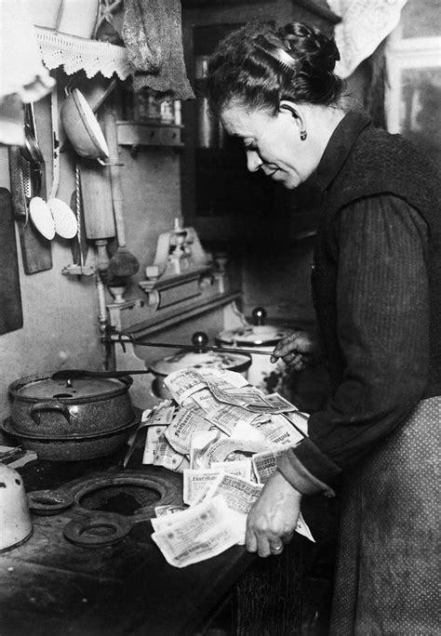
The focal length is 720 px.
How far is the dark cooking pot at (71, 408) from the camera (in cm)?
220.1
